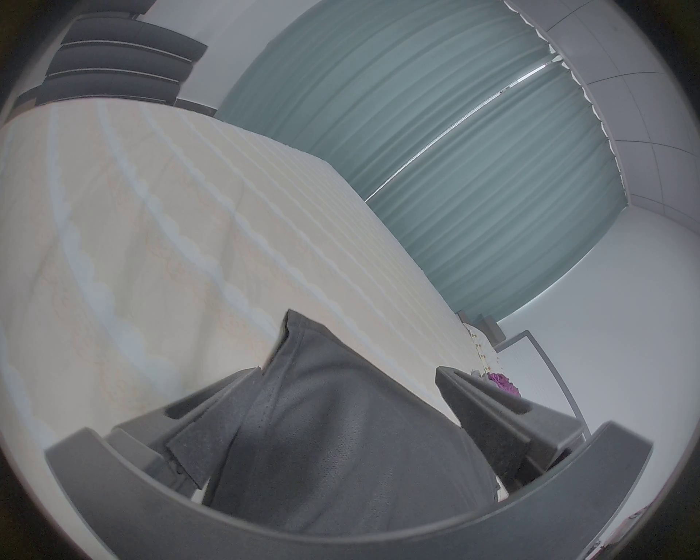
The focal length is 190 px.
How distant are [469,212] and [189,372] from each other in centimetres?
161.4

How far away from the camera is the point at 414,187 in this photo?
4.063 feet

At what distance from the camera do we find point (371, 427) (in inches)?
5.45

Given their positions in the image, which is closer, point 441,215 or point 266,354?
point 266,354

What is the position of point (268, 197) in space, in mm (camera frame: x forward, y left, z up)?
(263, 125, 127)

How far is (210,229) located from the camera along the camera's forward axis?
5.79 inches

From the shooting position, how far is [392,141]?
3.725ft

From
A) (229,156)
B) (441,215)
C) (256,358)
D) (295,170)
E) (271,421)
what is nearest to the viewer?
(271,421)

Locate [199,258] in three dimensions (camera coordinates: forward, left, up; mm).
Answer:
(124, 118, 17)

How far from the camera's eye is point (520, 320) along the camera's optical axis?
139.8 cm

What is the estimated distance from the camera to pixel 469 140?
3.303ft

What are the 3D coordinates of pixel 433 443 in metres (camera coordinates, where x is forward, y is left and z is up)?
(0.183, -0.107, -0.209)

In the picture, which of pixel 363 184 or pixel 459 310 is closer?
pixel 363 184

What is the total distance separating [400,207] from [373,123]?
65.2cm

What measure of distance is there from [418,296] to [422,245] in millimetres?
912

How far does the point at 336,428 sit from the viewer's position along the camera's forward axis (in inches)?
4.60

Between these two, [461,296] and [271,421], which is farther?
[461,296]

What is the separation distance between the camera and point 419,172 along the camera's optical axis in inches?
46.77

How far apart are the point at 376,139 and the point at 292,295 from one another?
4.661 ft

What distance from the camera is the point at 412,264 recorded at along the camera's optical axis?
3.207ft

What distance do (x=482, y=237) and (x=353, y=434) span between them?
1.624 m

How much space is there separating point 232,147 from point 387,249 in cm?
57.5

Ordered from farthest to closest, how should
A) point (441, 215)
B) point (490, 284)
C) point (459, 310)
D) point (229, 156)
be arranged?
point (459, 310), point (490, 284), point (441, 215), point (229, 156)
